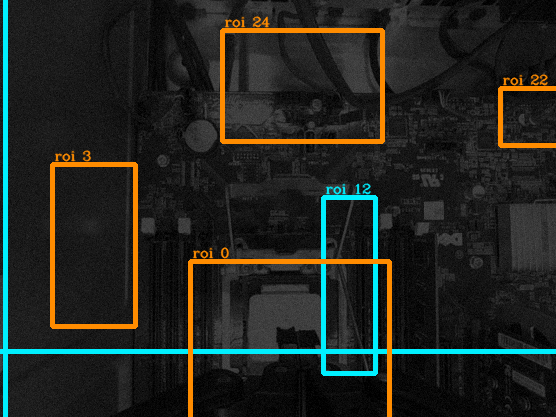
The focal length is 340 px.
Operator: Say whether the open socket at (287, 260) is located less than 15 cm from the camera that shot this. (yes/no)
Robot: No.
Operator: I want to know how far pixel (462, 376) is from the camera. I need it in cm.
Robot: 21.1 cm.
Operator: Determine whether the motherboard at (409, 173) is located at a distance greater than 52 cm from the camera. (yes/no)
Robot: No.
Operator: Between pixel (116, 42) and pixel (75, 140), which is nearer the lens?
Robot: Pixel (75, 140).
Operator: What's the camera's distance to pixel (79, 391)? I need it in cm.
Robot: 15.0 cm.
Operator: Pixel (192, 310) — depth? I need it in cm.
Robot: 20.6 cm.
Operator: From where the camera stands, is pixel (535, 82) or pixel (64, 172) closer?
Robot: Pixel (64, 172).
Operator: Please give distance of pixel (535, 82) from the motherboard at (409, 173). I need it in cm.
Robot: 9.4 cm.
